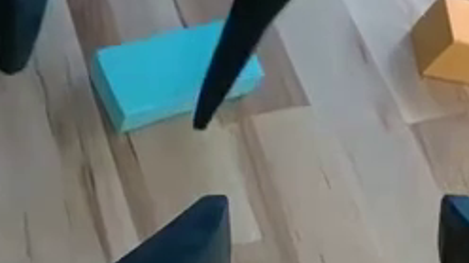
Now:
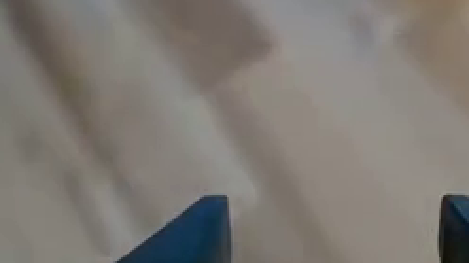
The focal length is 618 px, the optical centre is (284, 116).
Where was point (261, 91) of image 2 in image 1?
[282, 139]
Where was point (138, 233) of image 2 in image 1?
[138, 237]
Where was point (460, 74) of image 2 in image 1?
[460, 178]
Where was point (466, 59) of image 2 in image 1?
[468, 166]
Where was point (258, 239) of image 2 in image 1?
out of view
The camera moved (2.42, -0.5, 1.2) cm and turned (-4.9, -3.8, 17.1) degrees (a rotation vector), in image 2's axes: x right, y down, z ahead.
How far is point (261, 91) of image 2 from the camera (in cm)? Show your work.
In image 1: (282, 139)
Lens distortion: small
Corrected for the turn = (282, 139) rotated by (4.9, 3.8, -17.1) degrees = (321, 80)
Shift in x = 321 - 261 = 60 px
Pixels from centre = 321 - 284 = 37 px
Depth = (focal length × move right - pixels from centre × move ahead) / shift = (618 × 2.42 - 37 × 1.2) / 60 = (1495.56 - 44.4) / 60 = 1451.16 / 60 = 24.2 cm
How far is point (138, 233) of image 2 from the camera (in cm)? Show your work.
In image 1: (138, 237)
Lens distortion: small
Corrected for the turn = (138, 237) rotated by (4.9, 3.8, -17.1) degrees = (215, 213)
Shift in x = 215 - 138 = 77 px
Pixels from centre = 215 - 284 = -69 px
Depth = (focal length × move right - pixels from centre × move ahead) / shift = (618 × 2.42 - (-69) × 1.2) / 77 = (1495.56 - (-82.8)) / 77 = 1578.36 / 77 = 20.5 cm
